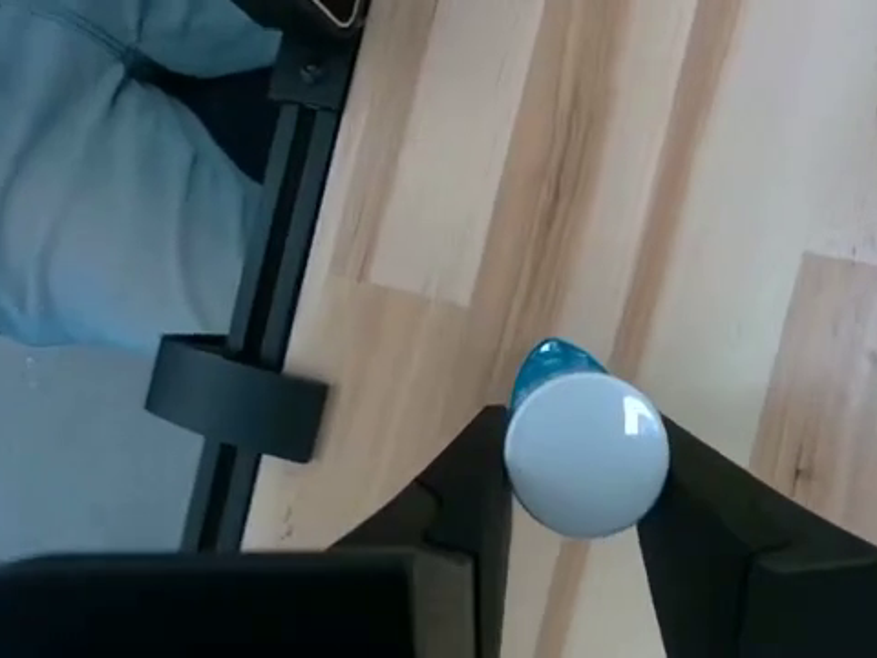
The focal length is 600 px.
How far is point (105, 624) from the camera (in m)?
0.04
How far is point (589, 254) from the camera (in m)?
0.17
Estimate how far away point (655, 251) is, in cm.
16.6
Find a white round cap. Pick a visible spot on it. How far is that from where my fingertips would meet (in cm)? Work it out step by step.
Where the fingertips would meet: at (573, 431), depth ~ 10.9 cm
White round cap: at (585, 448), depth ~ 7.9 cm
Ahead = object depth - fingertip depth = 7.9 - 10.9 = -3.0 cm
Right of the fingertips ~ -0.1 cm
Down from the fingertips ~ -0.3 cm
Total distance = sqrt(ahead**2 + right**2 + down**2) = sqrt((-3.0)**2 + (-0.1)**2 + (-0.3)**2) = 3.0 cm
